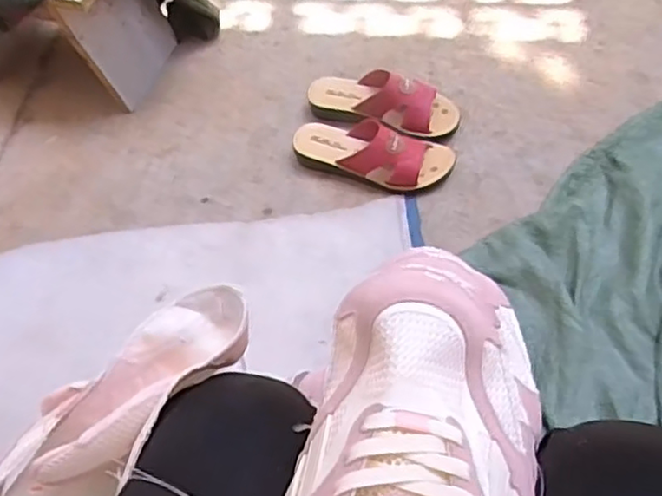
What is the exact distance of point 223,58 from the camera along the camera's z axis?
1126 mm

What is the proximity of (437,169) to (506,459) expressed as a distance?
25.21 inches

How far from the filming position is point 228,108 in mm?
1058

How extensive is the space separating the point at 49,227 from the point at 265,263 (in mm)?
335

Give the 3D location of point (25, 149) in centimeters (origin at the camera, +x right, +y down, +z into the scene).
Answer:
(-48.7, -15.7, 104.6)

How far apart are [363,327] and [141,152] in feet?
2.522

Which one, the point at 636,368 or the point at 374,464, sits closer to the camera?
the point at 374,464

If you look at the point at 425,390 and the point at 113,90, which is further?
the point at 113,90

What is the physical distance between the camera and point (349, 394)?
0.340 meters

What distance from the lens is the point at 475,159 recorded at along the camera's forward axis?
0.971 metres

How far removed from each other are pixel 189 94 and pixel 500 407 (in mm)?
871

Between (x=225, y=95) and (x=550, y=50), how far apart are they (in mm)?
536

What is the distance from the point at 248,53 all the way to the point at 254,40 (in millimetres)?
33

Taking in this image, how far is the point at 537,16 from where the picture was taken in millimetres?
1112

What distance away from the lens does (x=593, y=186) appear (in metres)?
0.911

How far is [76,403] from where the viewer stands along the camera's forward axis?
1.529 ft

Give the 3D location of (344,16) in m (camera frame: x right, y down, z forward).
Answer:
(0.024, -0.408, 1.158)

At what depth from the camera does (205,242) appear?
913 millimetres

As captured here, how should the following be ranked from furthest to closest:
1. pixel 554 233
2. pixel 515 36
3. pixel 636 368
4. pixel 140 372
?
pixel 515 36, pixel 554 233, pixel 636 368, pixel 140 372

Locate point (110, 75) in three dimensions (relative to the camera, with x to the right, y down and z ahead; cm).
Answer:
(-34.0, -26.7, 101.2)

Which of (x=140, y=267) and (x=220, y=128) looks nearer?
(x=140, y=267)

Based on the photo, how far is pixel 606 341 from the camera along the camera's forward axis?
2.600 ft

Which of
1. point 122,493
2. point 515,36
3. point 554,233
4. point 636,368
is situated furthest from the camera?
point 515,36
